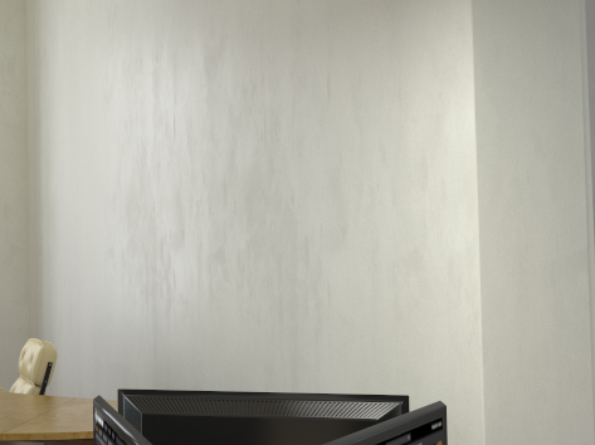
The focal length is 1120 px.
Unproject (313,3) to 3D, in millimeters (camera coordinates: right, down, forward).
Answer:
(77, -1109, 5673)

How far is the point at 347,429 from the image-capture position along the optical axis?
3.03 meters

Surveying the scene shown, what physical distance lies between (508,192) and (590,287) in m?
0.56

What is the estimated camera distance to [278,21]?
601 cm

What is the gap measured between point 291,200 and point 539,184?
1560mm

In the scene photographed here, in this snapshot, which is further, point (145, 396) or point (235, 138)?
point (235, 138)

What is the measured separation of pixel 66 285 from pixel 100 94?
1.84m

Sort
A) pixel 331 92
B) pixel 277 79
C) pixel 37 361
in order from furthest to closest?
pixel 37 361
pixel 277 79
pixel 331 92

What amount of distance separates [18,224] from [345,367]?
594 centimetres

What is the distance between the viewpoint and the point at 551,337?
4727 millimetres

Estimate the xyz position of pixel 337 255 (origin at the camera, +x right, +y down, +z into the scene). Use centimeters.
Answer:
(18, 16, 551)

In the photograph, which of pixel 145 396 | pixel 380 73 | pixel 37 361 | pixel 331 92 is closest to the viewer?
pixel 145 396

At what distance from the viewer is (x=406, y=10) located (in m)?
4.96

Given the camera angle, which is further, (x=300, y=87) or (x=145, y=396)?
(x=300, y=87)

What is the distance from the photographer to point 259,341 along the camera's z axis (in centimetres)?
626

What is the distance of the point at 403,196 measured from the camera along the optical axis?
5.01 meters

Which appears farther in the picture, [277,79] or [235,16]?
[235,16]

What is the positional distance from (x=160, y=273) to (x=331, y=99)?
2.49 metres

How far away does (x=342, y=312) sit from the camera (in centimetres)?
548

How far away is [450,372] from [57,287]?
573 centimetres

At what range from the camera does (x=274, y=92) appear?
606cm

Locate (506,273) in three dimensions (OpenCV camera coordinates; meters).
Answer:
(0.81, 0.20, 4.63)

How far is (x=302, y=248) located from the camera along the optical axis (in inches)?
229
